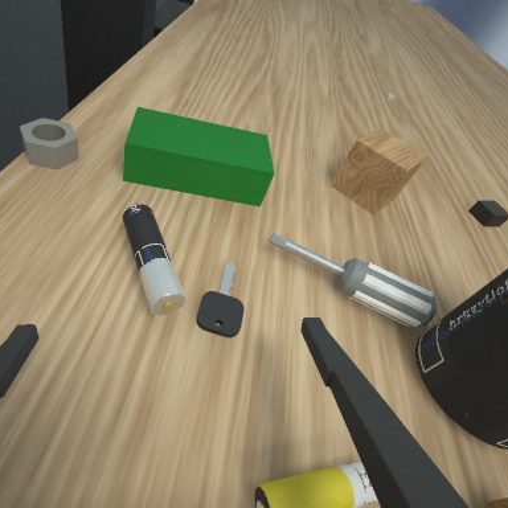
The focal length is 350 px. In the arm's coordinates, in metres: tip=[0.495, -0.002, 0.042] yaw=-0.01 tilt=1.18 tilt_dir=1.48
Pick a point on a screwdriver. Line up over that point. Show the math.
Screwdriver: pixel (372, 286)
Spot straight below the gripper: (164, 356)
Offset right in the image ≈ 0.114 m
Offset up in the image ≈ 0.040 m
Image right, in the arm's axes = (cos(yaw), sin(yaw)) = (cos(-0.01), sin(-0.01)) = (1.000, -0.010)
Image up, in the arm's axes = (-sin(yaw), cos(yaw)) = (0.010, 1.000)
Move = offset right · image right + offset up · image up = 0.114 · (1.000, -0.010) + 0.040 · (0.010, 1.000) = (0.114, 0.039) m
New position = tip + move = (0.495, -0.002) + (0.114, 0.039) = (0.609, 0.037) m
Distance to move = √(0.114² + 0.039²) = 0.120 m
Lined up before moving (within 0.02 m)? 0.120 ≥ 0.02, so no
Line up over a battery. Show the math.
Battery: pixel (152, 261)
Spot straight below the gripper: (164, 356)
Offset right in the image ≈ -0.009 m
Offset up in the image ≈ 0.042 m
Image right, in the arm's axes = (cos(yaw), sin(yaw)) = (cos(-0.01), sin(-0.01)) = (1.000, -0.010)
Image up, in the arm's axes = (-sin(yaw), cos(yaw)) = (0.010, 1.000)
Move = offset right · image right + offset up · image up = -0.009 · (1.000, -0.010) + 0.042 · (0.010, 1.000) = (-0.009, 0.042) m
New position = tip + move = (0.495, -0.002) + (-0.009, 0.042) = (0.486, 0.040) m
Distance to move = √((-0.009)² + 0.042²) = 0.043 m
Lined up before moving (within 0.02 m)? 0.043 ≥ 0.02, so no
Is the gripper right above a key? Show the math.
Key: pixel (221, 308)
Spot straight below the gripper: (164, 356)
Offset right in the image ≈ 0.029 m
Offset up in the image ≈ 0.027 m
Image right, in the arm's axes = (cos(yaw), sin(yaw)) = (cos(-0.01), sin(-0.01)) = (1.000, -0.010)
Image up, in the arm's axes = (-sin(yaw), cos(yaw)) = (0.010, 1.000)
Move = offset right · image right + offset up · image up = 0.029 · (1.000, -0.010) + 0.027 · (0.010, 1.000) = (0.029, 0.027) m
New position = tip + move = (0.495, -0.002) + (0.029, 0.027) = (0.524, 0.025) m
Distance to move = √(0.029² + 0.027²) = 0.040 m
Lined up (within 0.02 m)? 0.040 ≥ 0.02, so no
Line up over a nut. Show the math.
Nut: pixel (49, 150)
Spot straight below the gripper: (164, 356)
Offset right in the image ≈ -0.081 m
Offset up in the image ≈ 0.128 m
Image right, in the arm's axes = (cos(yaw), sin(yaw)) = (cos(-0.01), sin(-0.01)) = (1.000, -0.010)
Image up, in the arm's axes = (-sin(yaw), cos(yaw)) = (0.010, 1.000)
Move = offset right · image right + offset up · image up = -0.081 · (1.000, -0.010) + 0.128 · (0.010, 1.000) = (-0.080, 0.129) m
New position = tip + move = (0.495, -0.002) + (-0.080, 0.129) = (0.415, 0.127) m
Distance to move = √((-0.080)² + 0.129²) = 0.152 m
Lined up before moving (within 0.02 m)? 0.152 ≥ 0.02, so no
